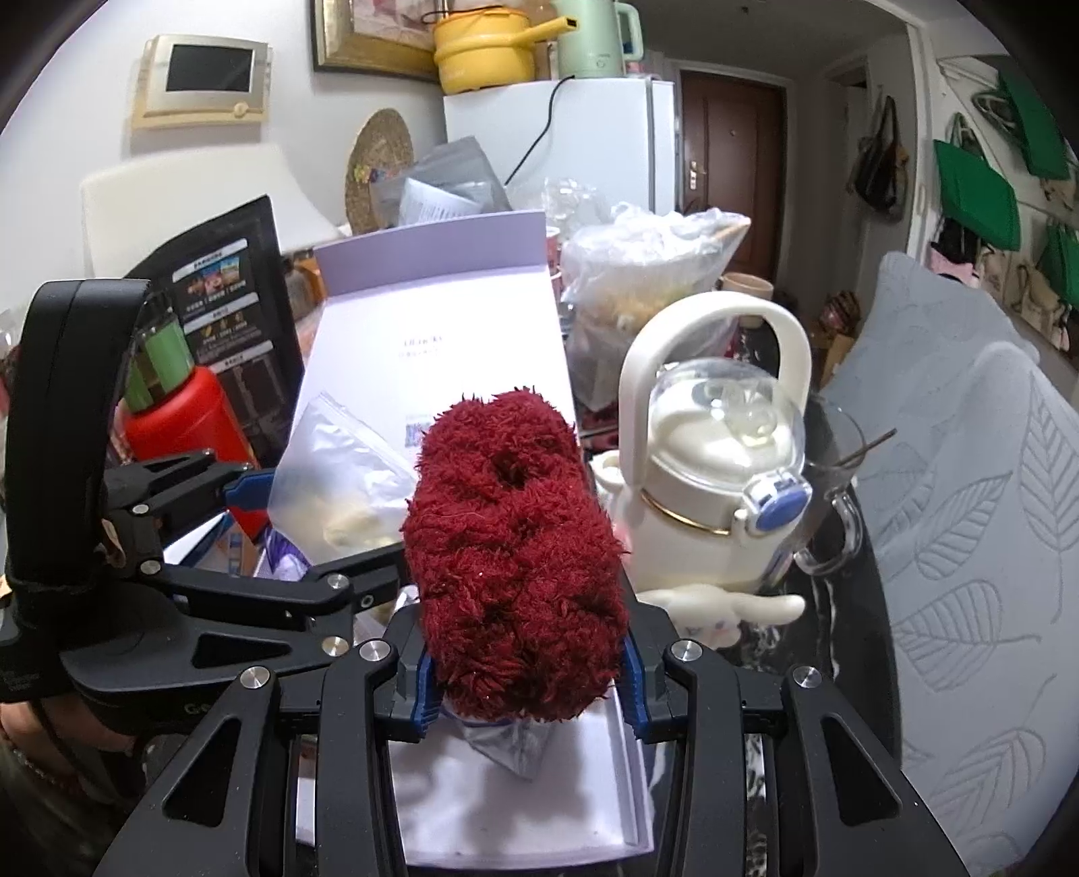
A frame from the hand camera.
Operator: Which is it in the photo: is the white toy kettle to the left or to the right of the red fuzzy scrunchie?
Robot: right
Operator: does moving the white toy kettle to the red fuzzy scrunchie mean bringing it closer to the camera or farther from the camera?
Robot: closer
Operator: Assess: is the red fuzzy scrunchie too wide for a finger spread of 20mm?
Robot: yes
